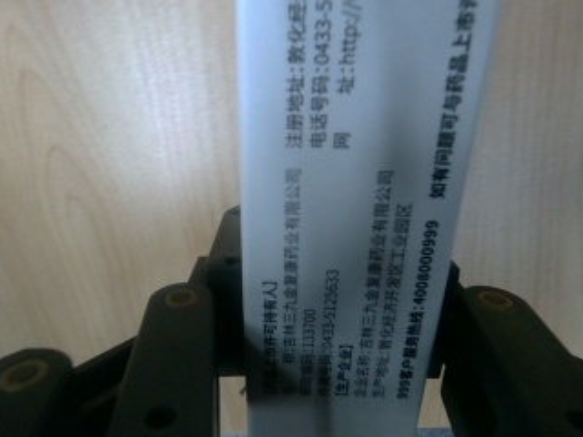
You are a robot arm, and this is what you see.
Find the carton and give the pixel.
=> 363,182
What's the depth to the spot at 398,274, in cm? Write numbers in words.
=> seven centimetres
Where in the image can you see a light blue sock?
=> not in frame
